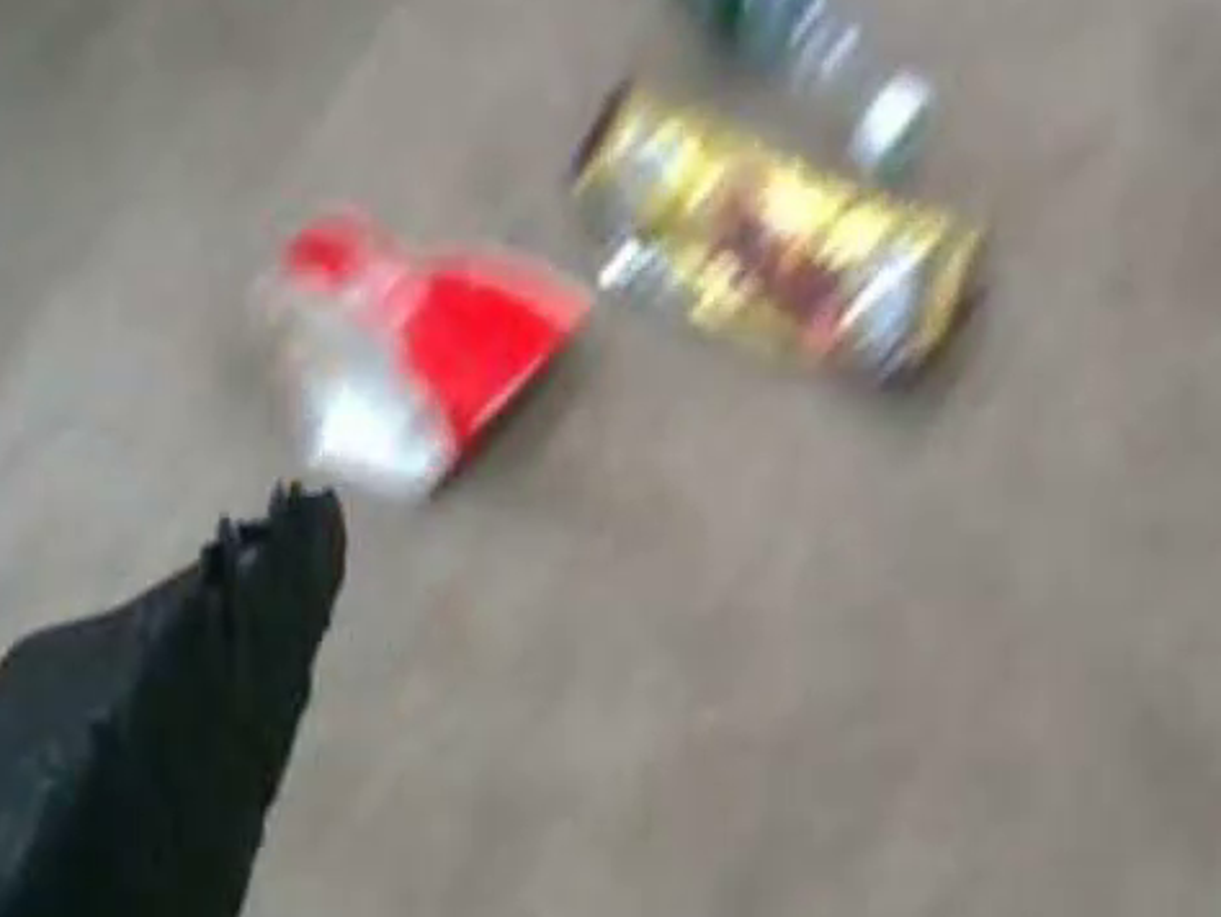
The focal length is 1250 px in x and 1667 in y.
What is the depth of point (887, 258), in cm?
58.4
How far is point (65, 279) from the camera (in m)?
0.637
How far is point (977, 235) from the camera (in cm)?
58.0
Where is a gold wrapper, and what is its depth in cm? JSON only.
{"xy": [768, 251], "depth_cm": 59.7}
